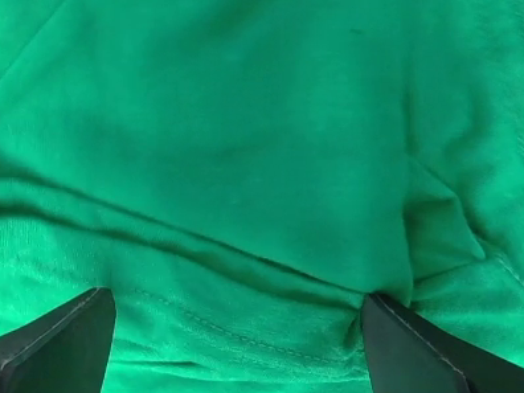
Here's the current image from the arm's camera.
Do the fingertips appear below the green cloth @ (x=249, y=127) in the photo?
Yes.
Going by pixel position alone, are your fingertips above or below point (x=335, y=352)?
Above.
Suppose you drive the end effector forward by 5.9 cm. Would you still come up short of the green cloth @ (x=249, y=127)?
No.
